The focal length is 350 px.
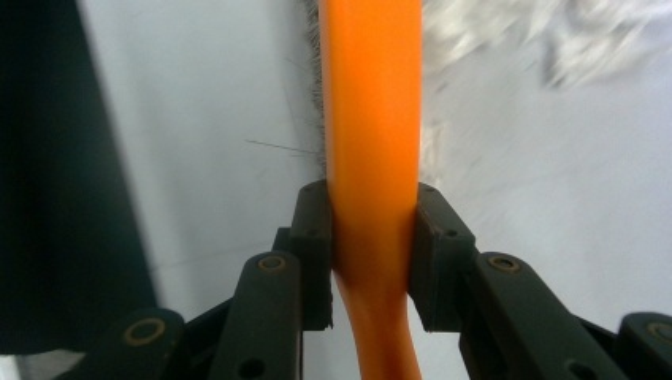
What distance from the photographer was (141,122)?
0.526 ft

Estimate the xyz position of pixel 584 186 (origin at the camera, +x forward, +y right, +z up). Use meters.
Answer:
(0.152, 0.111, 0.002)

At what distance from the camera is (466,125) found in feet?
0.503

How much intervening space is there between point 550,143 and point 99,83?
0.691 feet

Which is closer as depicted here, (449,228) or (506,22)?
(449,228)

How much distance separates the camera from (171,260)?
0.537 feet

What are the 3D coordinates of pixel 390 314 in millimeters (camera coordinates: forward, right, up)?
(93, 15, -33)

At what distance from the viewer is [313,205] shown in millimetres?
93

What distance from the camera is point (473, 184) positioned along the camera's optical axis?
6.09 inches

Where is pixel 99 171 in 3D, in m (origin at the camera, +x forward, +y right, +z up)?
(0.166, -0.115, 0.009)

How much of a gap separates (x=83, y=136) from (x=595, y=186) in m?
0.240

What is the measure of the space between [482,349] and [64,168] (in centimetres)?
19.6

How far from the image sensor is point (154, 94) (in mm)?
159

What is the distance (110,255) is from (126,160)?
49 mm

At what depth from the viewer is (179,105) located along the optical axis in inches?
6.26

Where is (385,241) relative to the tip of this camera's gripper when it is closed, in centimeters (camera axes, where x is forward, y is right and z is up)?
(-2.5, 0.4, -0.5)

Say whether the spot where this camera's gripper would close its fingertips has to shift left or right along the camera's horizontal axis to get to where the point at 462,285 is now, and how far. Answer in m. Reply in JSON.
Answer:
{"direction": "right", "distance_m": 0.019}

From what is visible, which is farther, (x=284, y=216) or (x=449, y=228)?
(x=284, y=216)

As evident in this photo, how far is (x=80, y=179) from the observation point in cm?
16.8

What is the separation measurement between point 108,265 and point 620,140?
24.7 cm

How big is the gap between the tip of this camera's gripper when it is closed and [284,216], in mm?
57

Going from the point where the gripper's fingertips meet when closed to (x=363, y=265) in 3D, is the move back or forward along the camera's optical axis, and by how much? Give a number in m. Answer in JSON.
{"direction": "back", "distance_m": 0.023}

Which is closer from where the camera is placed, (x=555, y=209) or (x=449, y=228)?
(x=449, y=228)

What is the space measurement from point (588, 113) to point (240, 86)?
0.156 m

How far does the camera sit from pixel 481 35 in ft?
0.481
